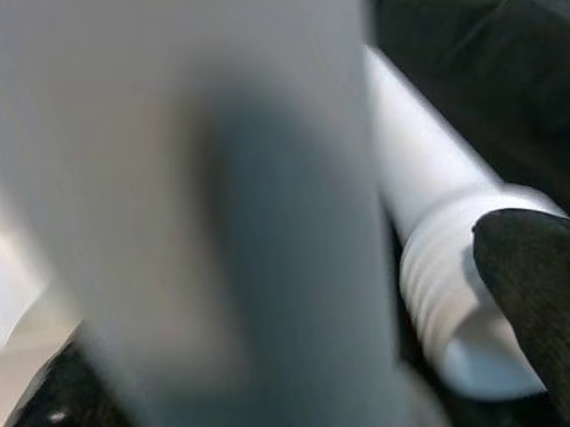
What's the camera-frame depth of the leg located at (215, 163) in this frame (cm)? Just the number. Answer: 9.1
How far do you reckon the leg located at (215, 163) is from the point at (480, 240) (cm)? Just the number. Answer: 5.5
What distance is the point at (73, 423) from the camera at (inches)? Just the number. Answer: 2.6
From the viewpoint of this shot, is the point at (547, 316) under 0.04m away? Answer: no
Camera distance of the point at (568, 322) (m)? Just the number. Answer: 0.069
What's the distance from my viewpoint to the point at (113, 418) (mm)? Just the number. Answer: 71
